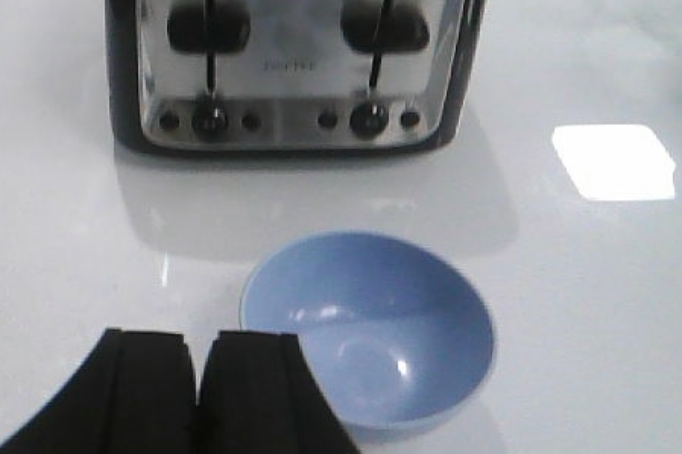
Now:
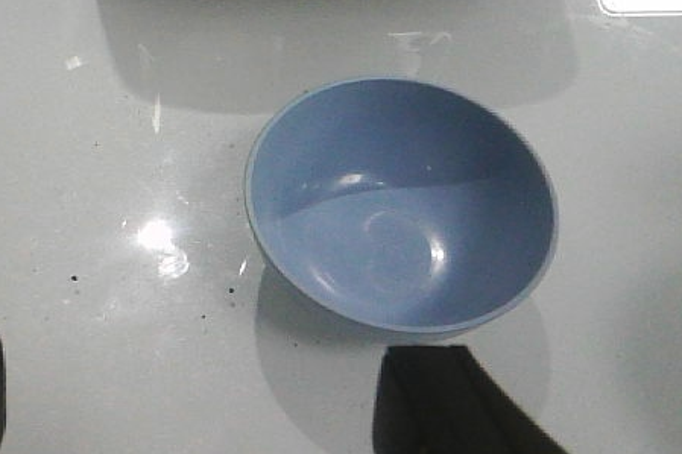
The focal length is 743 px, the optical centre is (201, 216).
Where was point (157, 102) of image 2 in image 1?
[165, 253]
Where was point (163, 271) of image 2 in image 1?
hidden
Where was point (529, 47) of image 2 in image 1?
[476, 213]
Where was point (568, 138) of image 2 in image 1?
[512, 285]
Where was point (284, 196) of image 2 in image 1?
[272, 327]
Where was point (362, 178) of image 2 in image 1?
[337, 311]
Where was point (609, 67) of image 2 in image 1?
[544, 228]
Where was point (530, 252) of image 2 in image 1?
[474, 366]
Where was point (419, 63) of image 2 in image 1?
[385, 224]
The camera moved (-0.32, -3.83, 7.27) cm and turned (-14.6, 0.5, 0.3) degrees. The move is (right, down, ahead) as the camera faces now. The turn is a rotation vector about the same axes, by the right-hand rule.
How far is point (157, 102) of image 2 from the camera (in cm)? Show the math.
Match in image 1: (165, 253)
Lens distortion: small
Without the rotation = (165, 253) rotated by (14.6, -0.5, -0.3) degrees = (157, 62)
Parallax in y = 62 - 102 = -40 px
Pixels from centre = 62 - 216 = -154 px
Depth = (focal length · move down - pixels from centre · move ahead) / parallax = (743 · (-3.83) - (-154) · 7.27) / (-40) = (-2845.69 - (-1119.58)) / (-40) = -1726.11 / (-40) = 43.2 cm
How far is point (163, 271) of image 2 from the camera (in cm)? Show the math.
Match in image 1: hidden, so can't triangulate
Estimated depth ≈ 37.0 cm
